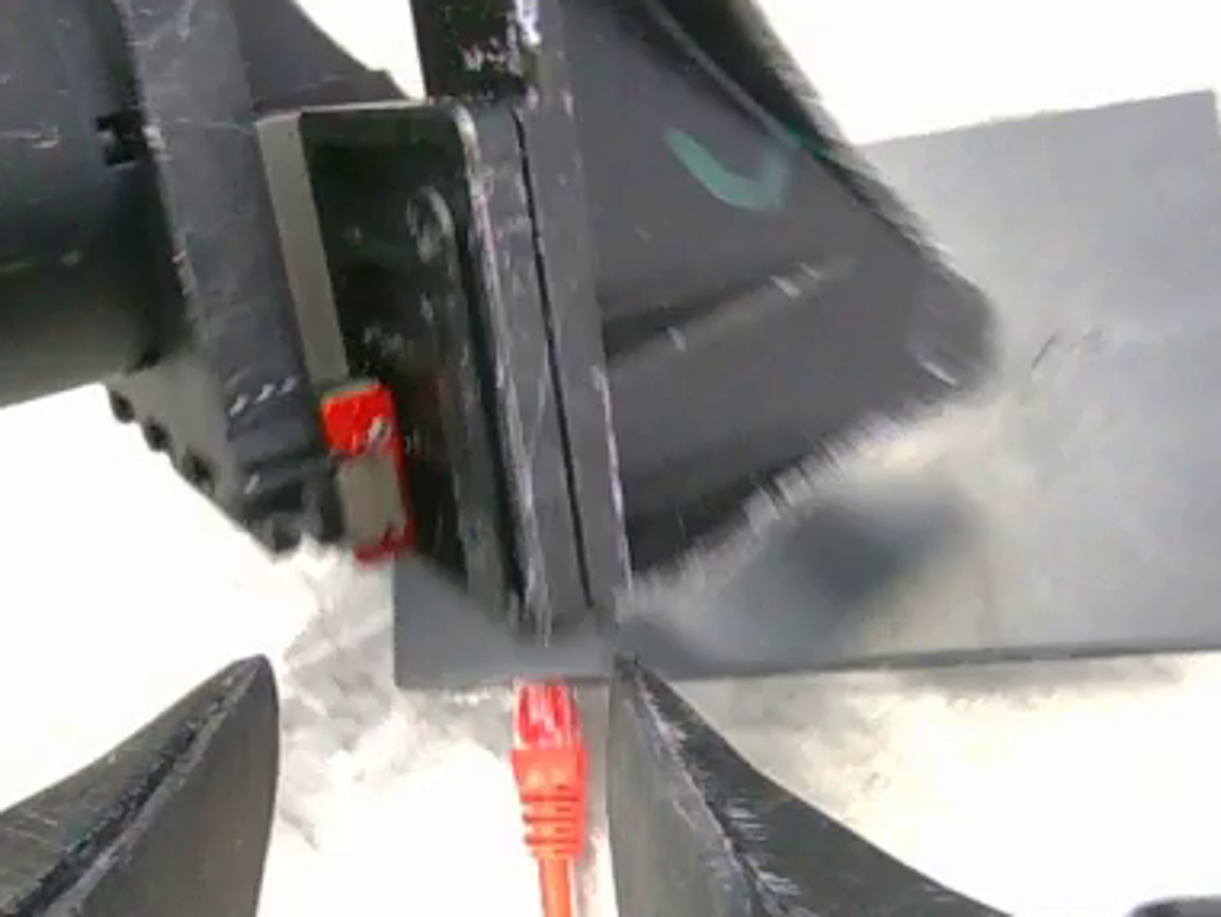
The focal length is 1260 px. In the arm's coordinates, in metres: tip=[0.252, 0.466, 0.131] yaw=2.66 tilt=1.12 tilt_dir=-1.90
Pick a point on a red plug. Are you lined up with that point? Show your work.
Red plug: at (549, 755)
Going straight down, the gripper lands at: (628, 749)
Error right in the picture ≈ -0.012 m
Error up in the picture ≈ -0.002 m
Picture right, in the arm's axes = (cos(yaw), sin(yaw)) = (cos(2.66), sin(2.66)) = (-0.886, 0.463)
Picture up, in the arm's axes = (-sin(yaw), cos(yaw)) = (-0.463, -0.886)
Move = error right × picture right + error up × picture up = -0.012 × (-0.886, 0.463) + (-0.002) × (-0.463, -0.886) = (0.012, -0.004) m
Goal = tip + move = (0.252, 0.466) + (0.012, -0.004) = (0.264, 0.462) m
Distance to move = √(0.012² + (-0.004)²) = 0.013 m
Lined up (within 0.02 m)? 0.013 < 0.02, so yes
